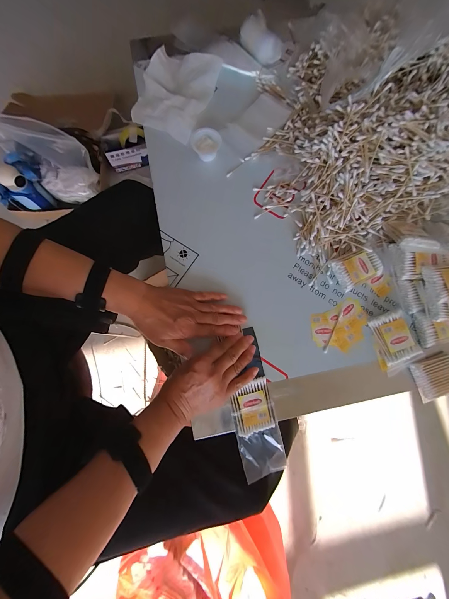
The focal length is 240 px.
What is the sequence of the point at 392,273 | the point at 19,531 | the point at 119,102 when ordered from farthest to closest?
the point at 119,102, the point at 392,273, the point at 19,531

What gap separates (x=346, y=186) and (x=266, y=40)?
337 millimetres

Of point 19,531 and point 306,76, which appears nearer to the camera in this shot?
point 19,531

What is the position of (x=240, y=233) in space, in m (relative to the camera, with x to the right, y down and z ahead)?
(0.028, -0.120, 0.428)

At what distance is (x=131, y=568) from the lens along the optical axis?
50.6 centimetres

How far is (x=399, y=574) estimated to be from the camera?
69.6cm

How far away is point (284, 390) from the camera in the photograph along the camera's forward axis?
1.208 feet

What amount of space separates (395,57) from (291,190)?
20.3 centimetres

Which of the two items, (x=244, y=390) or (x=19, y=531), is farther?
(x=244, y=390)

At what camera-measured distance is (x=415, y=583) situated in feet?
2.30

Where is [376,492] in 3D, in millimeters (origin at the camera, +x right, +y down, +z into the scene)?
(474, 600, 737)

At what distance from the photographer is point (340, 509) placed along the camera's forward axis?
0.74 meters

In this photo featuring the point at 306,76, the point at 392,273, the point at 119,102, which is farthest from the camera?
the point at 119,102

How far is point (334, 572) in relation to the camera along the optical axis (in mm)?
708

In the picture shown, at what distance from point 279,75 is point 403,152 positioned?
0.964 ft

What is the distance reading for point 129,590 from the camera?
49.7 centimetres

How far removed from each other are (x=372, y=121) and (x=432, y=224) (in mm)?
192

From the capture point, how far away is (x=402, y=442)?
74.9 cm

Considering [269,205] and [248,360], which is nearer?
[248,360]

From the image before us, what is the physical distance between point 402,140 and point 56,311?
0.58m

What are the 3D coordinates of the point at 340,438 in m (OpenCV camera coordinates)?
(0.382, 0.458, 0.778)

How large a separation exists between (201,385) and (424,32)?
1.797ft

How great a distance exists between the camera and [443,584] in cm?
70.6
